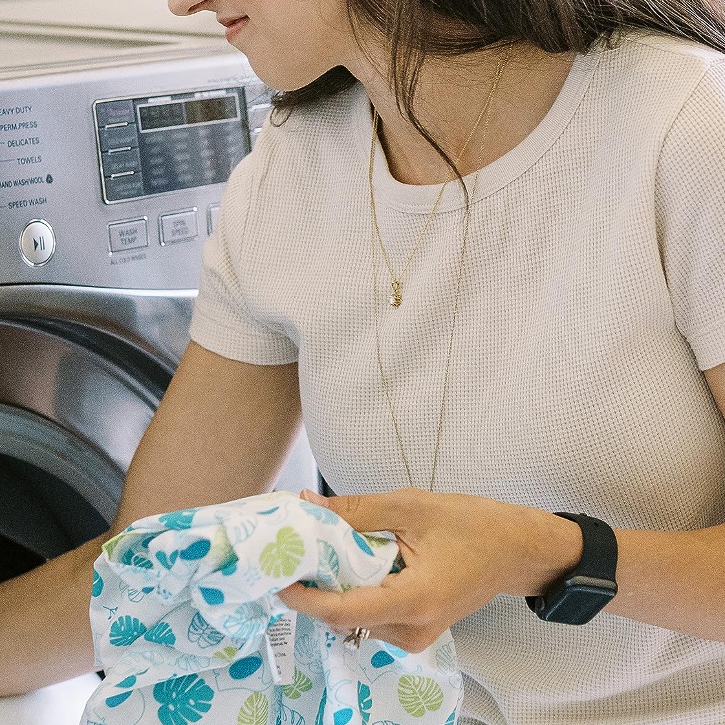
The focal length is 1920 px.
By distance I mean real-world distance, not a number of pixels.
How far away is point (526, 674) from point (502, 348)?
180mm

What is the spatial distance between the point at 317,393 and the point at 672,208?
242mm

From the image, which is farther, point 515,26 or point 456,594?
point 515,26

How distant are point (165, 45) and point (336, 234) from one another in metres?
0.26

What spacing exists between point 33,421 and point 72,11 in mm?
524

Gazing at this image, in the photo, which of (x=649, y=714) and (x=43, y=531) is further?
(x=43, y=531)

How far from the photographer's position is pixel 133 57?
1219mm

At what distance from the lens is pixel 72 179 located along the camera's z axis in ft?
3.75

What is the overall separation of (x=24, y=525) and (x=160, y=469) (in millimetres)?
189

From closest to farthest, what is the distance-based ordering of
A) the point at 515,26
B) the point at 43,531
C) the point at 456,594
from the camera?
1. the point at 456,594
2. the point at 515,26
3. the point at 43,531

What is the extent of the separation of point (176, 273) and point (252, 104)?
13cm

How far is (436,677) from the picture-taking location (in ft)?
3.01

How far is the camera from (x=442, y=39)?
3.36ft

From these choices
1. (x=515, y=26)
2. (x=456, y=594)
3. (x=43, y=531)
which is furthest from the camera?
(x=43, y=531)

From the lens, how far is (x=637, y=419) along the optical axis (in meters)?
1.00

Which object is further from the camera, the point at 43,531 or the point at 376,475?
the point at 43,531

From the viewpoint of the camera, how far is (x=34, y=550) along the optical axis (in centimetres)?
131

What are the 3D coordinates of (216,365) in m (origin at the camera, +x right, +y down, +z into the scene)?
(-0.08, 0.00, 1.14)

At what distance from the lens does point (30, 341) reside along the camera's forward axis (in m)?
1.16

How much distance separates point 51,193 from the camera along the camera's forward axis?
1132 millimetres

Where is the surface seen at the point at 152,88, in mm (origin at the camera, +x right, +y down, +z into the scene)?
(-127, -167, 1192)

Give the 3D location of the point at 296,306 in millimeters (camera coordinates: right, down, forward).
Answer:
(-37, -31, 1092)

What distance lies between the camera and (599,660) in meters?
1.03
